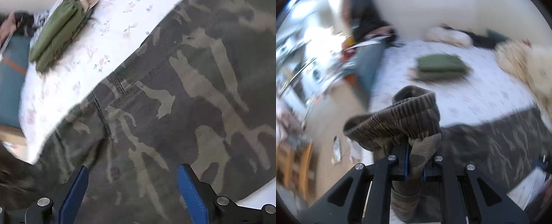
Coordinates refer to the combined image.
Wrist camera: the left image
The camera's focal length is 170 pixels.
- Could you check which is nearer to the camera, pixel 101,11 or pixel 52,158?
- pixel 52,158
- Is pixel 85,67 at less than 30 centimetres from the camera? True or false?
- false
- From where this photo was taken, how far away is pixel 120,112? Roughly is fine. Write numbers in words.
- twenty-seven centimetres
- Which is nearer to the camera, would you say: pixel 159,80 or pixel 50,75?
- pixel 159,80
